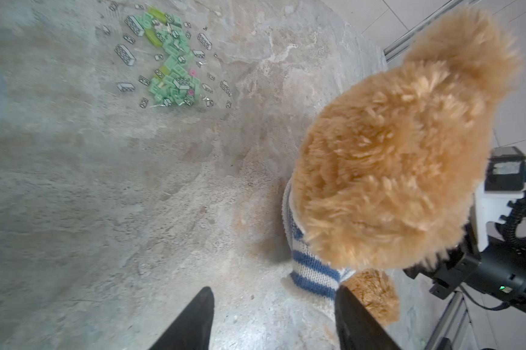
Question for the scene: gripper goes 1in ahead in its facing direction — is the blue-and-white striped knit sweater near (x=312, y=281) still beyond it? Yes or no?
yes
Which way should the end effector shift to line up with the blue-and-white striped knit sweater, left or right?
Right for the blue-and-white striped knit sweater.
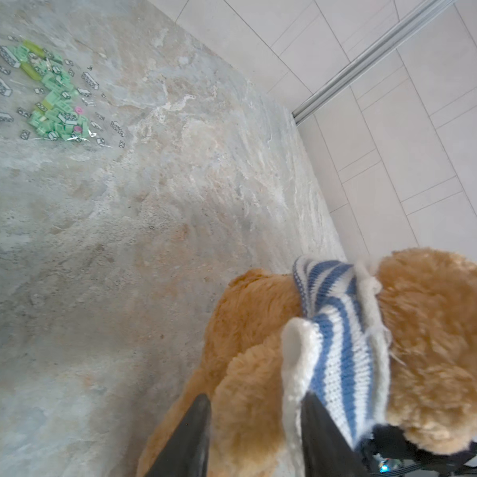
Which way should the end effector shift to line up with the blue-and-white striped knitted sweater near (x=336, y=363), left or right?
Right for the blue-and-white striped knitted sweater.
